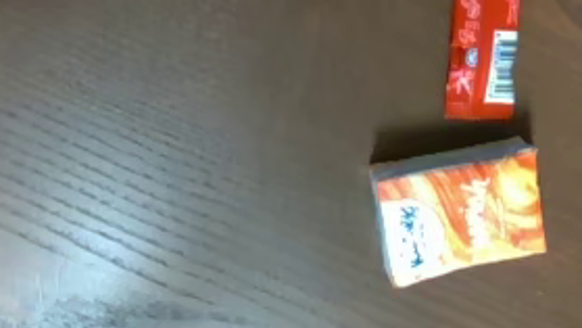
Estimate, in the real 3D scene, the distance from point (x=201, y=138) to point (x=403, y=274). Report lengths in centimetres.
10.8 centimetres
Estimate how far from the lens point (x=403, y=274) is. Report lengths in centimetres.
29.6 centimetres
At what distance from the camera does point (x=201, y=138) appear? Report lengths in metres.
0.308 metres
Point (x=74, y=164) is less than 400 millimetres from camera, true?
yes
